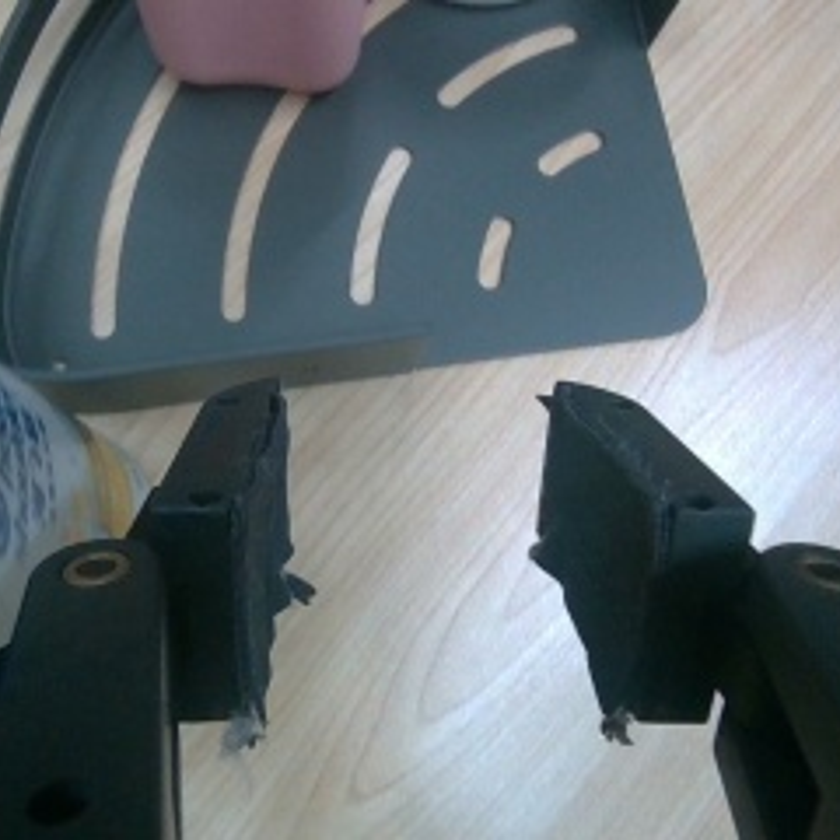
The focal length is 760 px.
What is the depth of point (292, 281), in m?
0.24
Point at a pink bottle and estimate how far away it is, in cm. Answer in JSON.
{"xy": [225, 43], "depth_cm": 22.3}
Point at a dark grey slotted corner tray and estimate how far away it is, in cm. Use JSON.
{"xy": [600, 274], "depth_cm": 24.5}
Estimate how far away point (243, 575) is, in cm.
7.8
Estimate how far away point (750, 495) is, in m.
0.23
